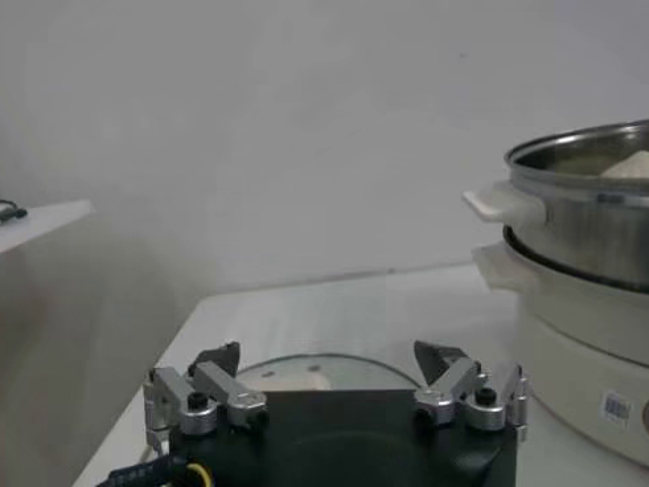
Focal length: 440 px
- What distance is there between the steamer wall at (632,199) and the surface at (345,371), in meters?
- approx. 0.319m
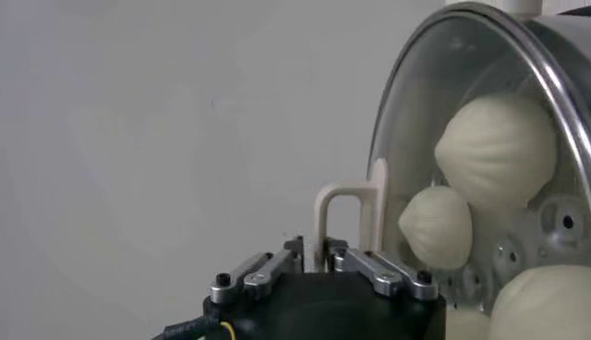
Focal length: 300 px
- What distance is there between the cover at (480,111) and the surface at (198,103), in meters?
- approx. 0.444m
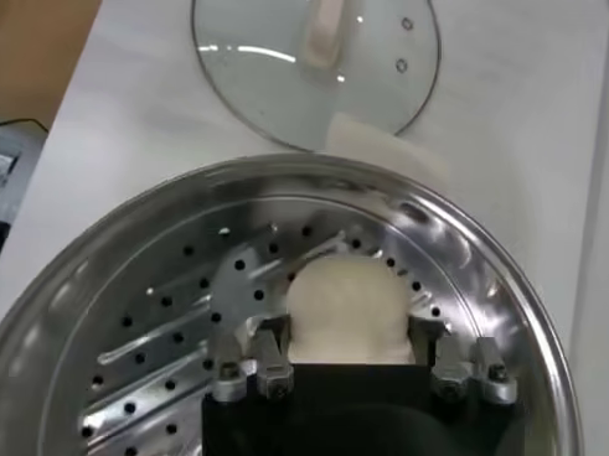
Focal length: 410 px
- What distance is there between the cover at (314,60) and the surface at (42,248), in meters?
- approx. 0.320m
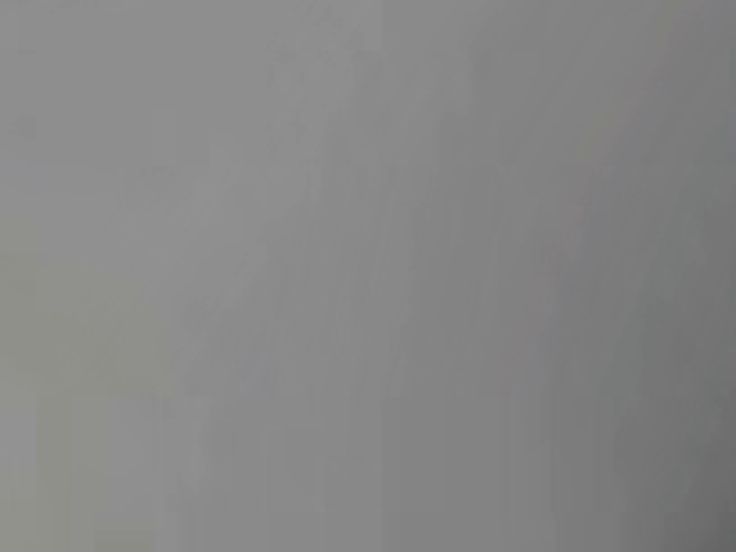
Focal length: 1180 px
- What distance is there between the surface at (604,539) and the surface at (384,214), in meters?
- approx. 0.220m
